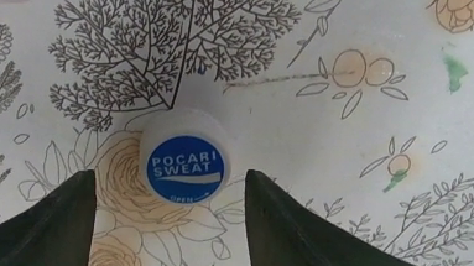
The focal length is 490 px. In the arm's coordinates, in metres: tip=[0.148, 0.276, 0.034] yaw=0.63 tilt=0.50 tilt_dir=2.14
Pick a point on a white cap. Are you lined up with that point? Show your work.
White cap: pixel (186, 162)
Going straight down, the gripper lands at: (168, 174)
Offset right in the image ≈ 0.006 m
Offset up in the image ≈ 0.004 m
Image right, in the arm's axes = (cos(yaw), sin(yaw)) = (cos(0.63), sin(0.63)) = (0.808, 0.589)
Image up, in the arm's axes = (-sin(yaw), cos(yaw)) = (-0.589, 0.808)
Move = offset right × image right + offset up × image up = 0.006 × (0.808, 0.589) + 0.004 × (-0.589, 0.808) = (0.002, 0.007) m
New position = tip + move = (0.148, 0.276) + (0.002, 0.007) = (0.150, 0.283) m
Length of the move = √(0.002² + 0.007²) = 0.007 m
Lined up (within 0.02 m)? 0.007 < 0.02, so yes
